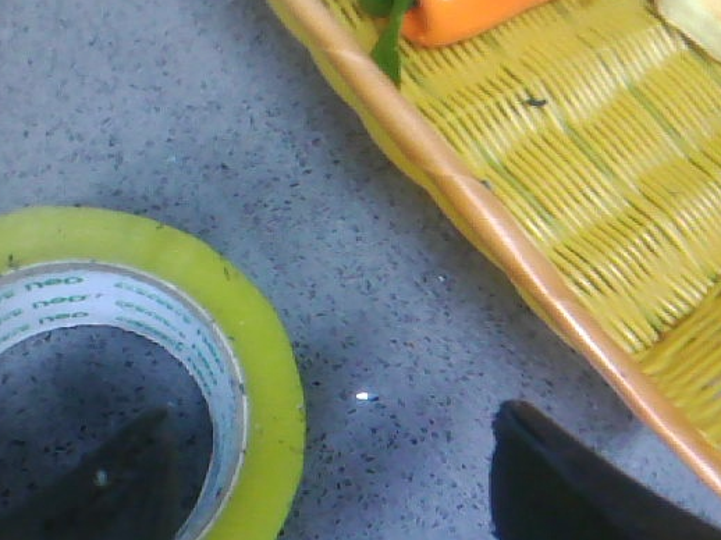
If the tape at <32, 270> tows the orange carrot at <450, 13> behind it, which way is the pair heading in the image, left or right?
left

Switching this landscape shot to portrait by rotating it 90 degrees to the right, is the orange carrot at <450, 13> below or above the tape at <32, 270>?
below

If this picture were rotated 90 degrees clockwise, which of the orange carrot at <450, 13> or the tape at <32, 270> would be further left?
the tape

